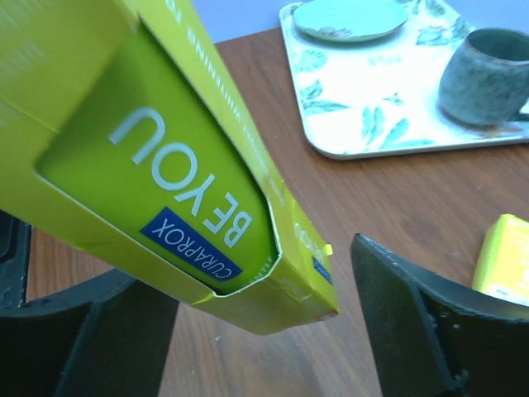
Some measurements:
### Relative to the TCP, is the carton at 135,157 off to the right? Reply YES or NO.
NO

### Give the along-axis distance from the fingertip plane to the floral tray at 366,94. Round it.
32 cm

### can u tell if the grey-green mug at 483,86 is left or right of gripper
right

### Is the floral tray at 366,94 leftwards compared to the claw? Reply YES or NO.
NO

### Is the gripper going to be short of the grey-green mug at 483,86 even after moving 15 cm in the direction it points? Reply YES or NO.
YES

